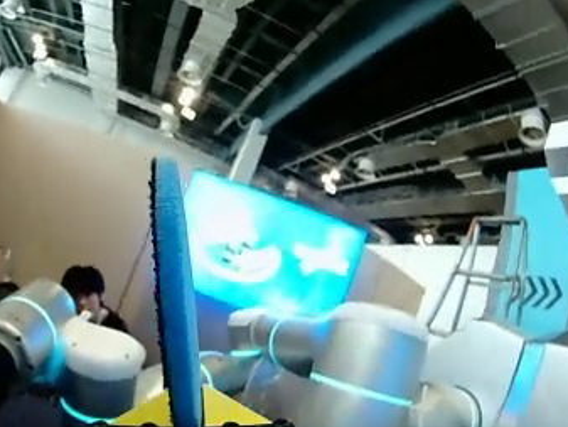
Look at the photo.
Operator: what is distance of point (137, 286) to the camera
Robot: 201.7 cm
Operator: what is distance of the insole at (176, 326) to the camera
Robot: 7.9 cm
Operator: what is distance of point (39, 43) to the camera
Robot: 513.0 cm
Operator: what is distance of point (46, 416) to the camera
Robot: 65.6 cm
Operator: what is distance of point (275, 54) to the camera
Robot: 550.6 cm
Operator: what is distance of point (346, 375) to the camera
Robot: 31.8 cm
